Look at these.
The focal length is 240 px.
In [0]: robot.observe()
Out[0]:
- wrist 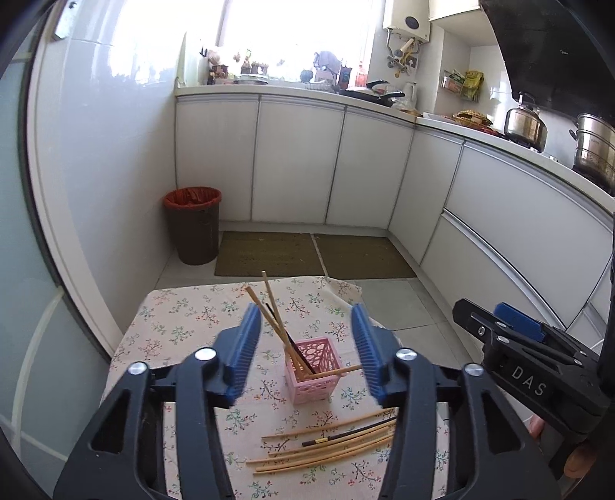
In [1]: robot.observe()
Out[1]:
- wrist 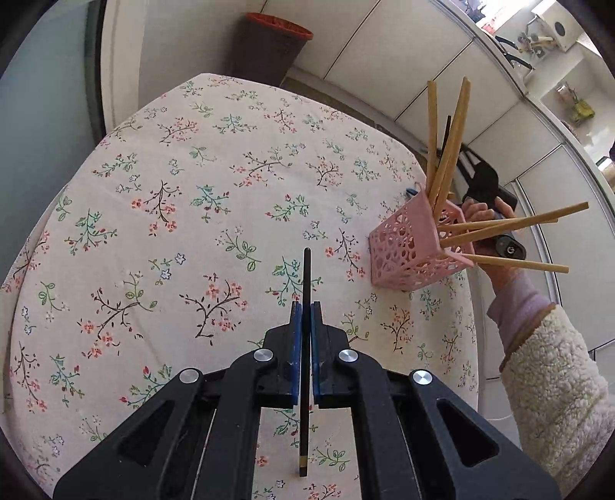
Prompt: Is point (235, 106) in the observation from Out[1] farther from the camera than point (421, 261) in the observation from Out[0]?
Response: No

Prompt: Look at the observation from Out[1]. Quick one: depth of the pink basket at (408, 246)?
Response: ~22 centimetres

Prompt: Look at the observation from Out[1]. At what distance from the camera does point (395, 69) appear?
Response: ~76 centimetres

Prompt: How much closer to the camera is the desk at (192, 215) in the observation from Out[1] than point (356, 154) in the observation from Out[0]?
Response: 90 centimetres

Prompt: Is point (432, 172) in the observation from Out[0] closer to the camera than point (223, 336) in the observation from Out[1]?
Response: No

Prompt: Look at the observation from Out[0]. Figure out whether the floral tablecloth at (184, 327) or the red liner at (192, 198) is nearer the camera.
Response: The floral tablecloth

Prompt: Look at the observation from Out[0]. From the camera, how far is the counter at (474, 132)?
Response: ~65 centimetres

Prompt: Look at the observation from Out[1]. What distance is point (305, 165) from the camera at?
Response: ~31 centimetres

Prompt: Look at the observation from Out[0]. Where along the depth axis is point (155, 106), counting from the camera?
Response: ~64 centimetres

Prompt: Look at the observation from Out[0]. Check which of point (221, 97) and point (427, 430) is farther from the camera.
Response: Point (221, 97)

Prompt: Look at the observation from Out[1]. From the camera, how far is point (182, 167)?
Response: ~22 centimetres

